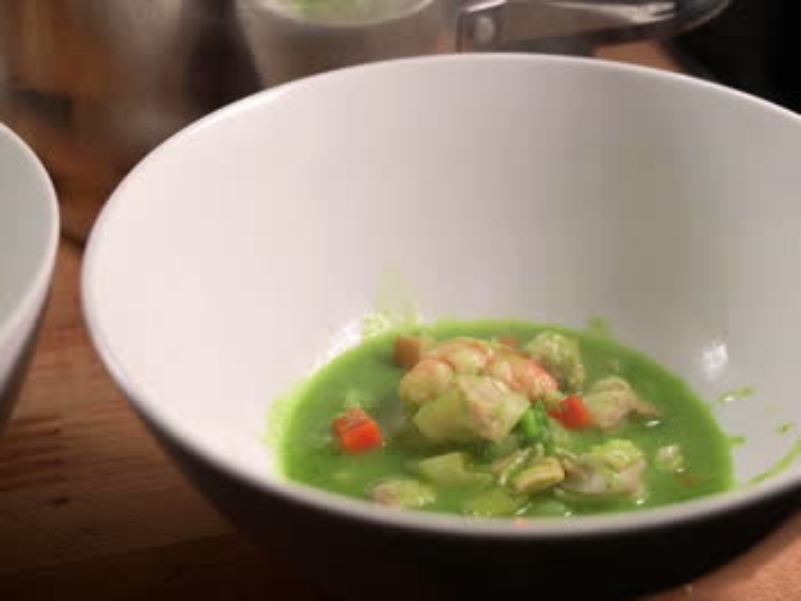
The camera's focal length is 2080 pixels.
**Seen from the camera, which is farther off, the white bowl interior at (522, 242) or the bowl rim at (519, 524)?**
The white bowl interior.

**Looking at this picture, how long is the green cilantro soup? A rough figure will do.**
12 cm.

**Can you tell how far the green cilantro soup is from the camera? A rough figure will do.**
57 cm.

